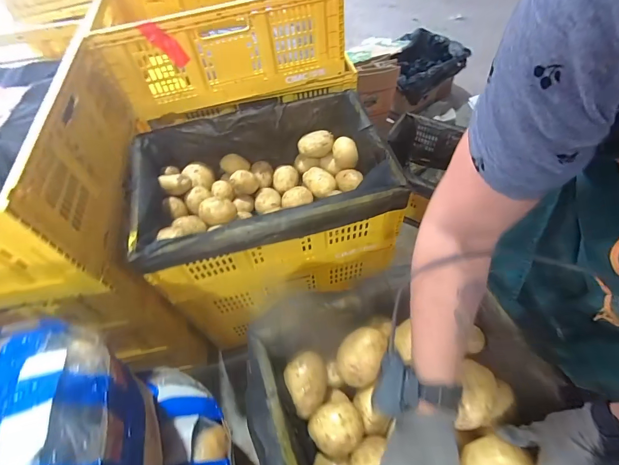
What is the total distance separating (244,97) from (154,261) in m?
0.528

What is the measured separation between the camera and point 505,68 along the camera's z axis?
0.719ft

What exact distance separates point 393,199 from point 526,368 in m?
0.377

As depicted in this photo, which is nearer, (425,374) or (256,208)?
(425,374)

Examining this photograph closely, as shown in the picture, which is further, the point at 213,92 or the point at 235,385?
the point at 235,385

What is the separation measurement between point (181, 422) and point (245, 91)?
797 mm

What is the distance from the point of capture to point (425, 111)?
6.177 ft

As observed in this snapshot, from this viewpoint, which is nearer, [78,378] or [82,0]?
[78,378]

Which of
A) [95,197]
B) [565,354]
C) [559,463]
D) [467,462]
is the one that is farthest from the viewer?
[95,197]

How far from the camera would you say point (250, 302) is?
0.995m

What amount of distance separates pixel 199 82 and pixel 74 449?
31.68 inches

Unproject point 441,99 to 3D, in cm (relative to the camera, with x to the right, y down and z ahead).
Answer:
(74.4, -75.0, 185.5)

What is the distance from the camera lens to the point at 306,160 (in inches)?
39.00

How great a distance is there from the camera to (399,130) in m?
1.550

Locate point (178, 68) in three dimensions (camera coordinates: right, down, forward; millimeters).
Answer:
(-328, -411, 824)

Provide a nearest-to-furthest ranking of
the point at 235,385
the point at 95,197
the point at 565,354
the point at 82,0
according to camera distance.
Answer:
the point at 565,354, the point at 95,197, the point at 235,385, the point at 82,0

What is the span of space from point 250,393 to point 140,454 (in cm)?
17.0

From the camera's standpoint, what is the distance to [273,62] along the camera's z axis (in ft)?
2.838

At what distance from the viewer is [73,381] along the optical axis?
415mm

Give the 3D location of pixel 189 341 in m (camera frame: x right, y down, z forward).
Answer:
(-0.369, 0.334, 1.010)

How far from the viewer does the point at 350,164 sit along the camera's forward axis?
939 mm

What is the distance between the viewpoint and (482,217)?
13.35 inches

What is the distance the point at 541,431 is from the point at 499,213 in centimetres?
33.1
